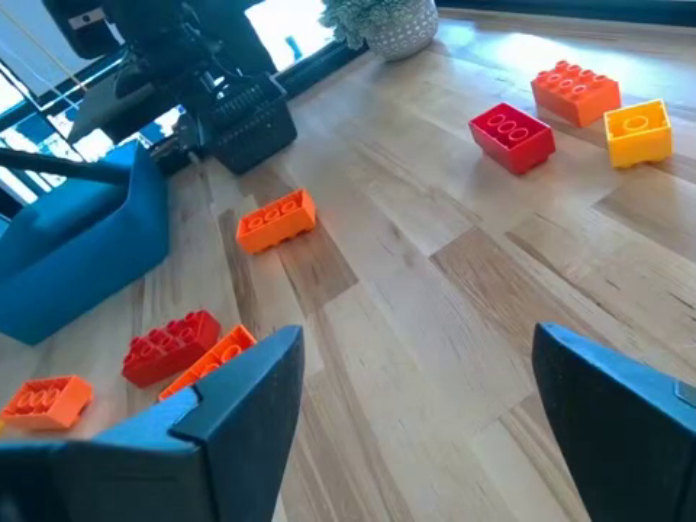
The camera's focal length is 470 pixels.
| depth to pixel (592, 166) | 29 cm. |
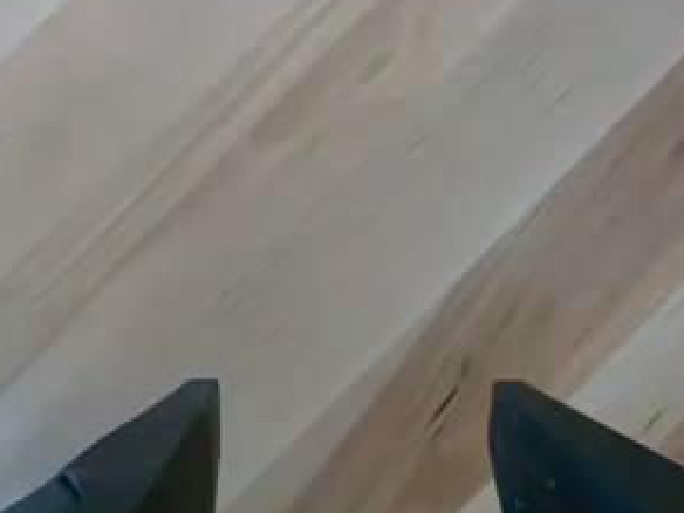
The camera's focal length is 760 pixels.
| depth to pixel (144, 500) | 7 cm. |
